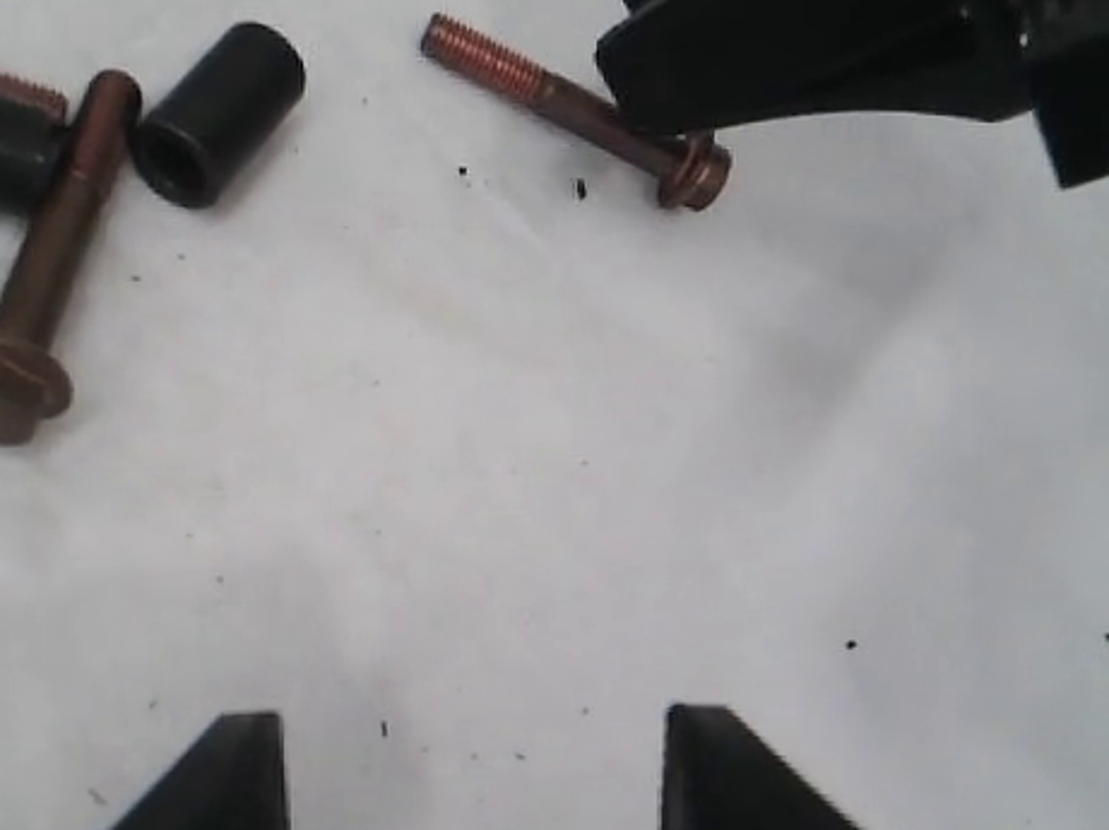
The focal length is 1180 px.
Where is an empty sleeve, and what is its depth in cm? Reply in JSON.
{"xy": [217, 111], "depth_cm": 20.7}
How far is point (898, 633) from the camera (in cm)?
25.9
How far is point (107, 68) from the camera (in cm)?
21.7
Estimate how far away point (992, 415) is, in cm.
30.3
